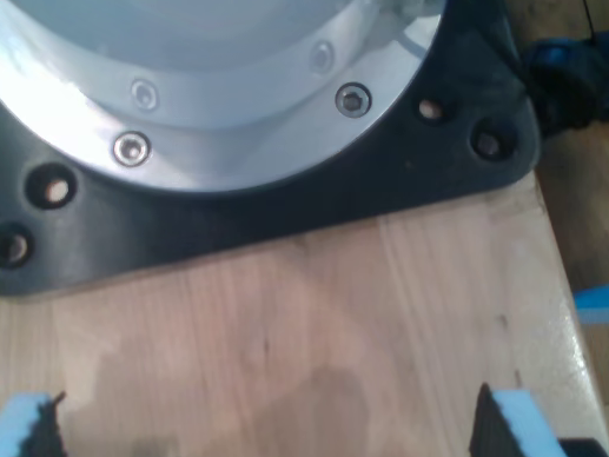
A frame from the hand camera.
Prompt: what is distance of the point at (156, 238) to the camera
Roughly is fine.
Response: Approx. 17 centimeters.

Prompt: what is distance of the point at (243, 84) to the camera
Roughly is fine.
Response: Approx. 11 centimeters.

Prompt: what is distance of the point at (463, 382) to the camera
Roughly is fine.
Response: Approx. 18 centimeters.

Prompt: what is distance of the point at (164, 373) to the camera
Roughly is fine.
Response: Approx. 18 centimeters.

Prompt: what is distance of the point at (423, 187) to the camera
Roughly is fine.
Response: Approx. 18 centimeters.

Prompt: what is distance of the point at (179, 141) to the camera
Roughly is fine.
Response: Approx. 14 centimeters.

